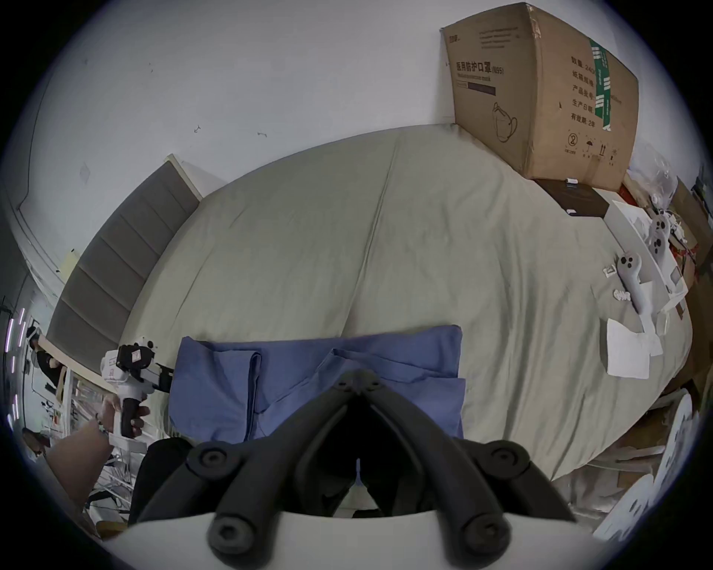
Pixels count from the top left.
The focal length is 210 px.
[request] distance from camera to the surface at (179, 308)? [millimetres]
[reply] 430
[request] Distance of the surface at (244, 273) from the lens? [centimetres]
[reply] 41.8
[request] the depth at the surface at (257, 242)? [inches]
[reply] 18.6
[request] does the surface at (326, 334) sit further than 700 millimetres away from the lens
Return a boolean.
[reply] false
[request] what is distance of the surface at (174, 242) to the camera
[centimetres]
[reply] 74.4
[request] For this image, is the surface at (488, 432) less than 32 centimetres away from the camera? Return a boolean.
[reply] true
